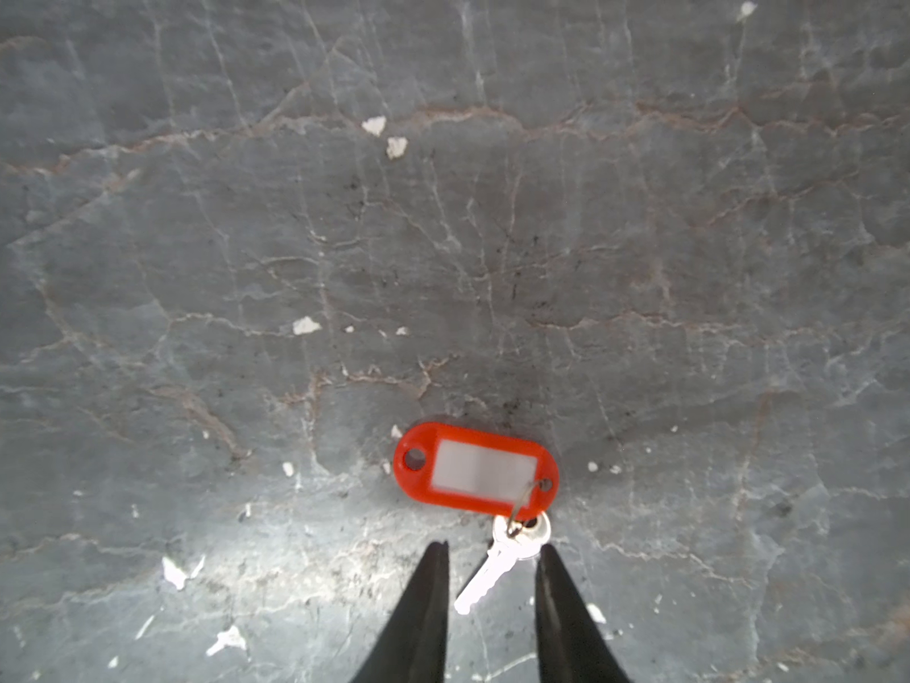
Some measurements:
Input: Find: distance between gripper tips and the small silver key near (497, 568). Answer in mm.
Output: 29 millimetres
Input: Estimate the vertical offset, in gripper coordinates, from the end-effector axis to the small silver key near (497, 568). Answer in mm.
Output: 25 millimetres down
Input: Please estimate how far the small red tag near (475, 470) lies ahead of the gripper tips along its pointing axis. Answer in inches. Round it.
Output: 1 inch
